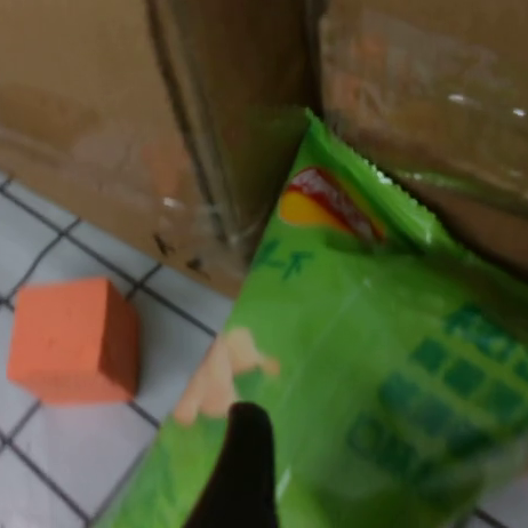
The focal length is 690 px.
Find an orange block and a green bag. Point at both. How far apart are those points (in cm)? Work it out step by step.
Orange block: at (73, 342), depth ~ 24.2 cm
Green bag: at (370, 356), depth ~ 16.7 cm
Difference across the image ~ 8.4 cm
Depth difference = 24.2 - 16.7 = 7.5 cm
Total distance = sqrt(difference across the image**2 + depth difference**2) = sqrt(8.4**2 + 7.5**2) = 11.3 cm
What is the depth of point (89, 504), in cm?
24.8
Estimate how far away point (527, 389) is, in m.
0.159
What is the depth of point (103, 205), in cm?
26.6
